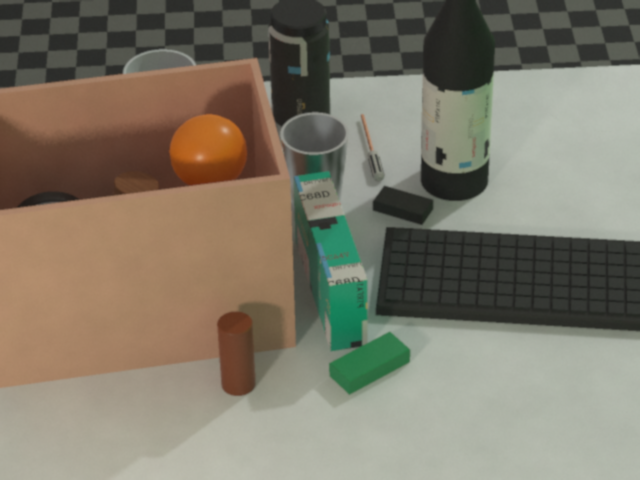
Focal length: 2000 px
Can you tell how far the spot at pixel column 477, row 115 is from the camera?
2.13 meters
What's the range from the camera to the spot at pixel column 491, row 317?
2.05 meters
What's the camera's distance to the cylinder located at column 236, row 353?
1.94 meters
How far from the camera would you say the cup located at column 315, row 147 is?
2.18 meters
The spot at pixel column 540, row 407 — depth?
1.96 meters
